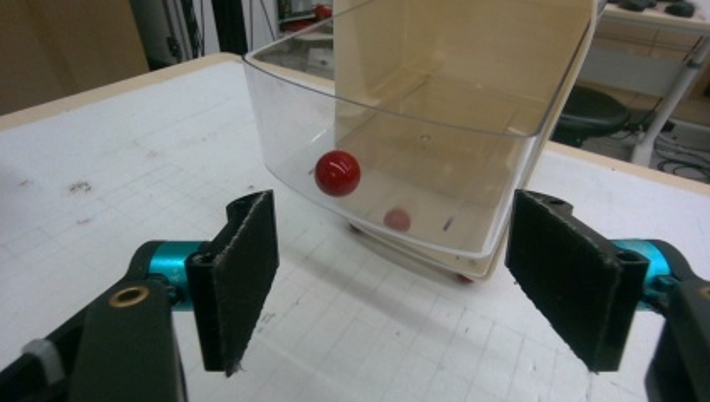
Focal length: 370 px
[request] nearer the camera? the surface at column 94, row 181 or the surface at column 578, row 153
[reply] the surface at column 94, row 181
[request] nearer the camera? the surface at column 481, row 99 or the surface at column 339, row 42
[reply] the surface at column 339, row 42
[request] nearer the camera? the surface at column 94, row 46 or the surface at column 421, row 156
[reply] the surface at column 421, row 156
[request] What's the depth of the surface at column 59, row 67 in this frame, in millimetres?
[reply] 1438 millimetres
